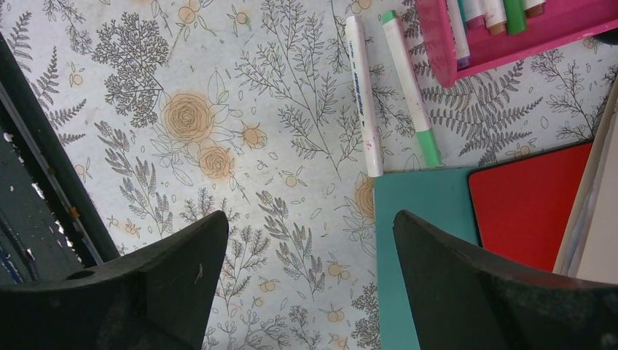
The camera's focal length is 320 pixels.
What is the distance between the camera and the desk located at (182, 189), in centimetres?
Roughly 26.7 centimetres
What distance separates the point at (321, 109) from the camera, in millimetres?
Roughly 253 millimetres
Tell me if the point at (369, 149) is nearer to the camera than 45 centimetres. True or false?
True
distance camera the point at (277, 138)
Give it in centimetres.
Roughly 25.8 centimetres
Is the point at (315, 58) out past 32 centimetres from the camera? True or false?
False
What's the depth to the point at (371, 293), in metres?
Roughly 0.287 metres
